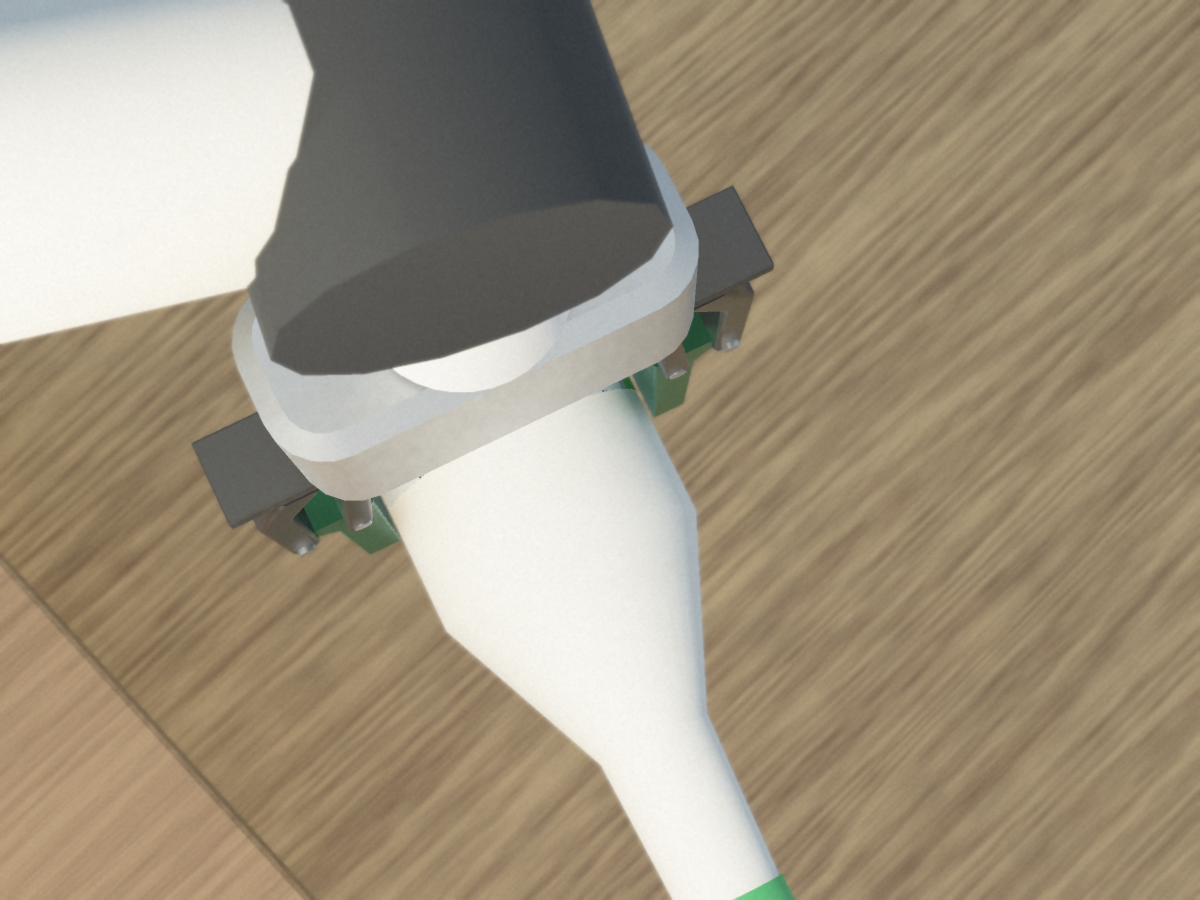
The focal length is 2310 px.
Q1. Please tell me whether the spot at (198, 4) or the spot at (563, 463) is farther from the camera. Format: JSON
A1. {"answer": "spot at (563, 463)"}

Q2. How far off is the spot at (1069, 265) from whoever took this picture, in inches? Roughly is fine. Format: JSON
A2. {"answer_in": 68}

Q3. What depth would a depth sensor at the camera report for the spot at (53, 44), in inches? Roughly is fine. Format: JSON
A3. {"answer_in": 12}

